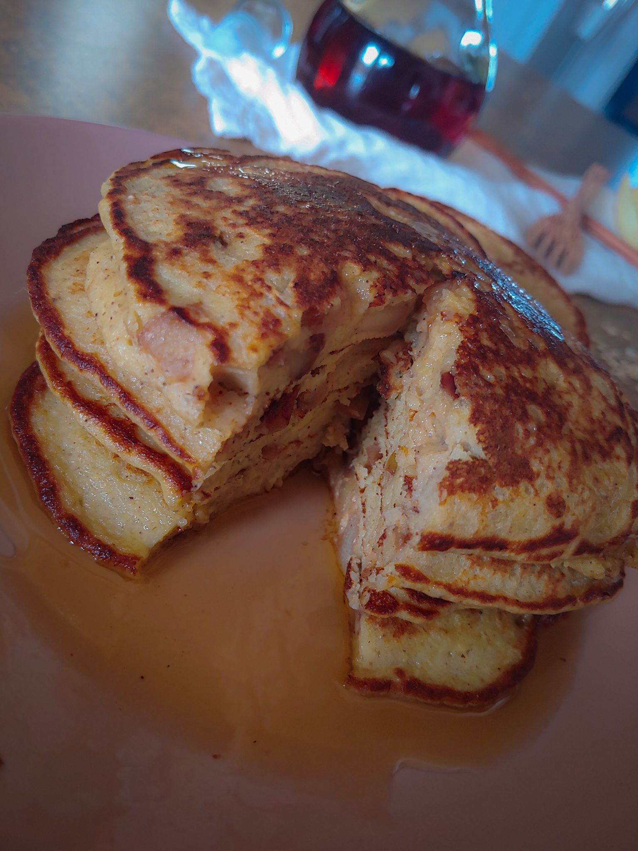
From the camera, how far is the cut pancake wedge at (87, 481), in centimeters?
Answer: Close to 15.5 cm.
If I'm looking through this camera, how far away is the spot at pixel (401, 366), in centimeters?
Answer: Around 17.2 cm.
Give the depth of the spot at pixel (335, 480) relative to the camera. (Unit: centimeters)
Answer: Somewhere near 18.6 cm.
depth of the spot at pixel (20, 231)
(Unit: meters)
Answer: It's about 0.174 m away.
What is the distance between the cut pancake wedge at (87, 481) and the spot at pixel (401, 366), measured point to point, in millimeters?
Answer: Best guess: 76 mm.
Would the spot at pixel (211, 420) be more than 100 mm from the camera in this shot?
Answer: yes
